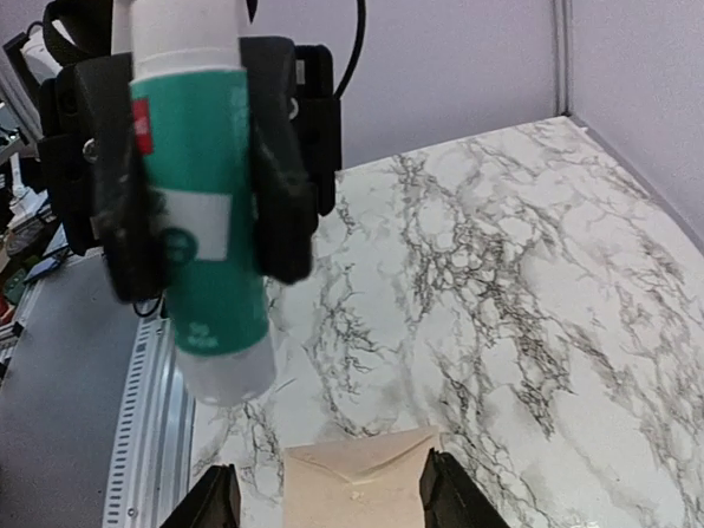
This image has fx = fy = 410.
- Measure the sideways offset of the envelope at column 351, row 491 from the jaws.
A: 1.3 inches to the right
B: 1.3 inches to the left
- A: 1.3 inches to the right
- in my own camera frame should I move up or down so I'm pointing straight at the envelope at column 351, row 491
A: up
B: down
- B: down
- Advance the TCP 15 inches along its approach direction: would it remain short of the envelope at column 351, row 491?
A: Yes
B: No
- B: No
